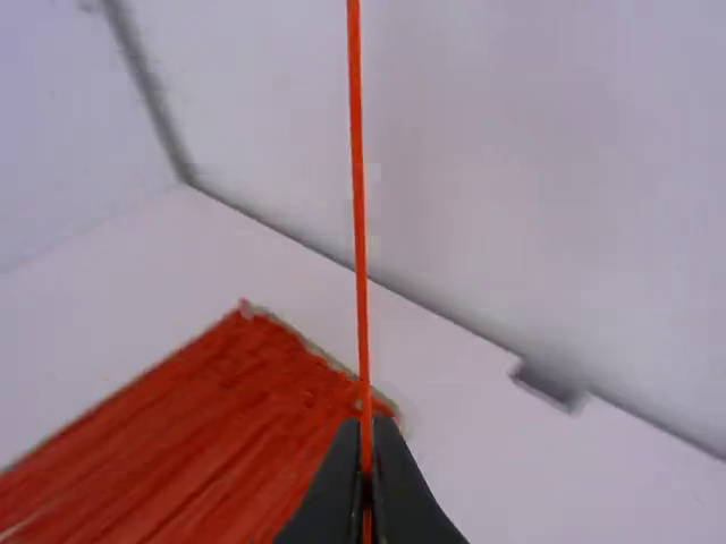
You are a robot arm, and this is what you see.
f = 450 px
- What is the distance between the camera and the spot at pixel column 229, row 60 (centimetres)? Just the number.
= 56.4
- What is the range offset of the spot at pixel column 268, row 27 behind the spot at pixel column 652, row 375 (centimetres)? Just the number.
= 11.6
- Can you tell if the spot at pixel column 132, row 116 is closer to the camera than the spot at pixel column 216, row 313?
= Nope
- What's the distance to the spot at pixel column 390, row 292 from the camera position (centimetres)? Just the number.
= 54.3
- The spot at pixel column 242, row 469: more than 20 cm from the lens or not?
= Yep
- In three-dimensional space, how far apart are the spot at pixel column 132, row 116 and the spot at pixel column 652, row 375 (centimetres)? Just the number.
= 81.9
